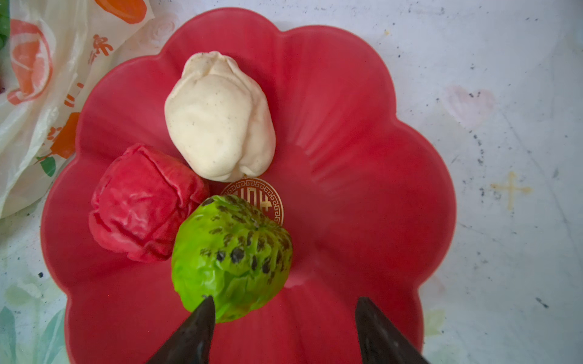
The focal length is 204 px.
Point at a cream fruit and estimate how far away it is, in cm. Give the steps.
Pixel: (218, 116)
Edges: (167, 129), (268, 105)
Size in pixels = √((268 - 167)² + (129 - 105)²) = 104 px
True size ≈ 6.2 cm
Distance = focal length × true size / size in pixels = 204 × 6.2 / 104 = 12.2 cm
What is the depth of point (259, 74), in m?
0.15
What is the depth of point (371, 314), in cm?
7.9
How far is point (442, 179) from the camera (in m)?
0.11
